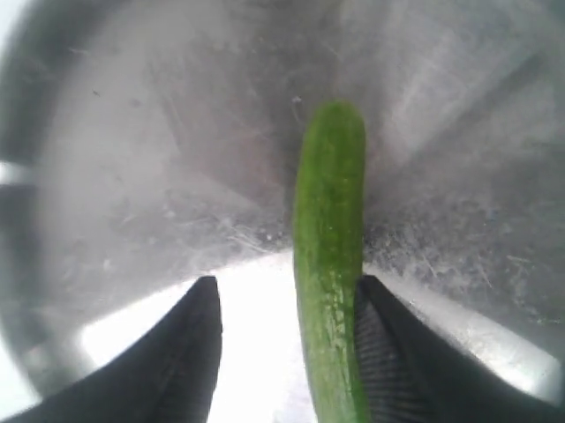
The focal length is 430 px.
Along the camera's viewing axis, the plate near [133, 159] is 17.1 centimeters out.
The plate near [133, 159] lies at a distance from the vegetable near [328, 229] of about 8.6 centimeters.
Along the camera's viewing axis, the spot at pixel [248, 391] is 17.7 centimeters out.
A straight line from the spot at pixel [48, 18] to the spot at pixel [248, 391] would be 16.3 centimeters long.
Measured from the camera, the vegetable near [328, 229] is 13.2 centimeters away.
